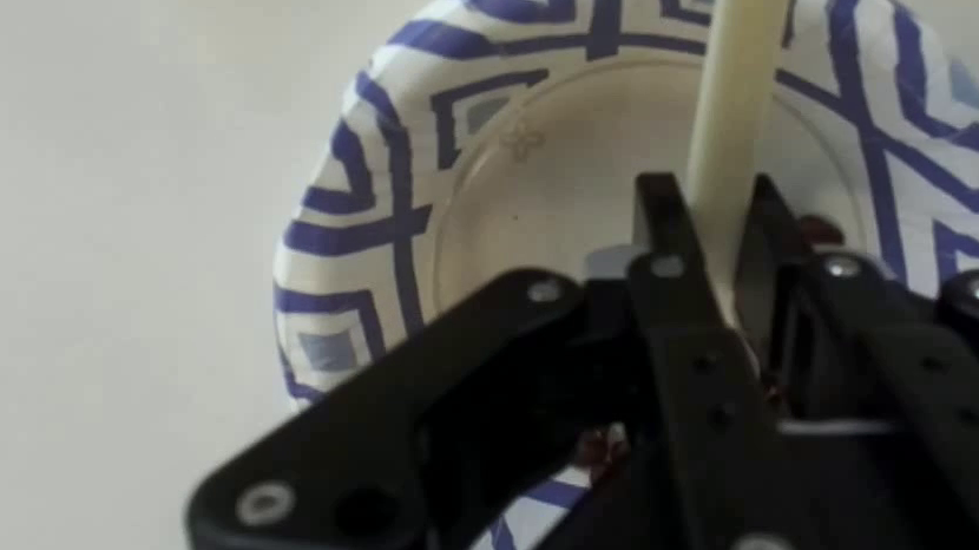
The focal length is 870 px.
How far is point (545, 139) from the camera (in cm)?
18.8
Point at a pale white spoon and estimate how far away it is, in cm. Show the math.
Location: (750, 6)
Edge pixels: (702, 76), (772, 88)
Apparent span = √((772 − 702)² + (88 − 76)²) = 71 px
True span ≈ 1.2 cm
Depth = focal length × true span ÷ apparent span = 870 × 1.2 ÷ 71 = 14.7 cm
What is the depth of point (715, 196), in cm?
15.4
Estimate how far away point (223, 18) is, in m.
0.20
